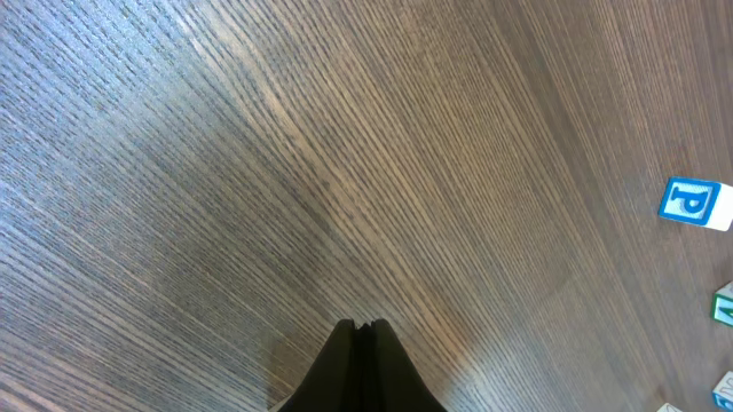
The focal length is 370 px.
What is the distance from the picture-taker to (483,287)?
8.15 inches

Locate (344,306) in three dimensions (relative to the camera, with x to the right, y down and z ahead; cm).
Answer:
(-1.1, 4.6, 17.2)

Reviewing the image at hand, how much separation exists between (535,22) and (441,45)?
57mm

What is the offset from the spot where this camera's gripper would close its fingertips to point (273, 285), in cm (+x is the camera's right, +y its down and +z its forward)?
(-3.8, -0.1, 6.0)

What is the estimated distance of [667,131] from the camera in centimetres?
24.7

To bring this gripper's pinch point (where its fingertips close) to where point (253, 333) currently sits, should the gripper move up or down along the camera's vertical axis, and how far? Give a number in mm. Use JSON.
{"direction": "down", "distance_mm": 20}

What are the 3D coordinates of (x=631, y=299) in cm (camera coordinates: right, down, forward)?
(19.8, 6.9, 27.6)

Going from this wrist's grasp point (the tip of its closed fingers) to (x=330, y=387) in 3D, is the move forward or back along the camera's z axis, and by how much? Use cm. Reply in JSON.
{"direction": "back", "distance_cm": 3.4}

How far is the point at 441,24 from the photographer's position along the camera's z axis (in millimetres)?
161

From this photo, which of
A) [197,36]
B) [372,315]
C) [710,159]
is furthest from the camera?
[710,159]

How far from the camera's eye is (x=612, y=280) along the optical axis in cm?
26.0

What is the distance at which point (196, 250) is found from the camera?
139 mm

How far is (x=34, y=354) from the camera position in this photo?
125 millimetres

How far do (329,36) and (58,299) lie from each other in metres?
0.133

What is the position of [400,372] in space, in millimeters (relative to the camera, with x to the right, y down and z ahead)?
(6, 29, 65)

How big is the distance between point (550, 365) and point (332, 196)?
20.2 centimetres

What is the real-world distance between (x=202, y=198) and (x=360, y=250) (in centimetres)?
7.0

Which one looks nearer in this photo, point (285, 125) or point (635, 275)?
point (285, 125)

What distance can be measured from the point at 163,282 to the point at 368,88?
109 mm

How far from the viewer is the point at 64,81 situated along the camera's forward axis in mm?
113

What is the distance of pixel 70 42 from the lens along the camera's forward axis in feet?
0.364

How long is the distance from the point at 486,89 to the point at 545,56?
42 mm

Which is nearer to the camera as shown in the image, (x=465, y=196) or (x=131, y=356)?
(x=131, y=356)

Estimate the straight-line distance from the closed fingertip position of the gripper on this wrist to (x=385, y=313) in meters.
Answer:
0.090

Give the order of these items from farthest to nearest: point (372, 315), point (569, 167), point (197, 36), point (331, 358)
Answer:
point (569, 167)
point (372, 315)
point (197, 36)
point (331, 358)

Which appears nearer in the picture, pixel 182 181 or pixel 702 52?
pixel 182 181

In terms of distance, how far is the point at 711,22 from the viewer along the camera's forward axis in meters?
0.240
